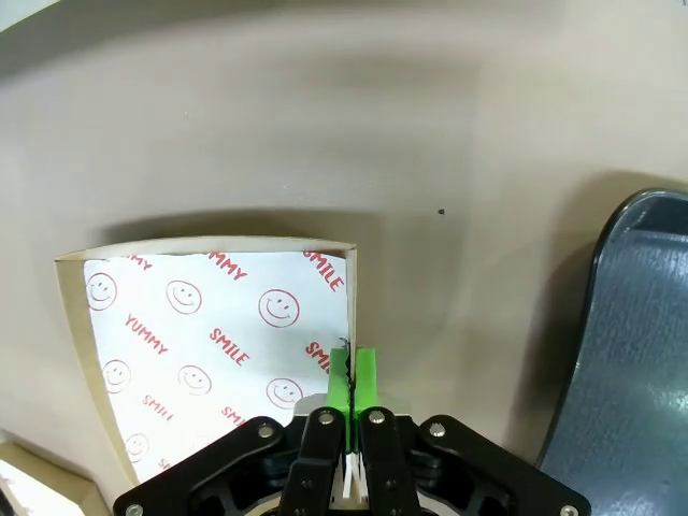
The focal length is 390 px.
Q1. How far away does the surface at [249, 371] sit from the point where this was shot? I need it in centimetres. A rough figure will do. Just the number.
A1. 16

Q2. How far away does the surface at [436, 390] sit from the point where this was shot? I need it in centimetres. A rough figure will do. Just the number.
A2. 17

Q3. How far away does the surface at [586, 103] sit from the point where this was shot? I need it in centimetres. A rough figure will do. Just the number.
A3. 13

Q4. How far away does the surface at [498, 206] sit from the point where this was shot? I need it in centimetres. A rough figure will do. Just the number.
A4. 14

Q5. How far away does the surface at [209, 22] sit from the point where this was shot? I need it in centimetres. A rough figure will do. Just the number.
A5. 13

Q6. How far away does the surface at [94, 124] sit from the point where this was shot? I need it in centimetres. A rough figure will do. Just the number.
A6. 15

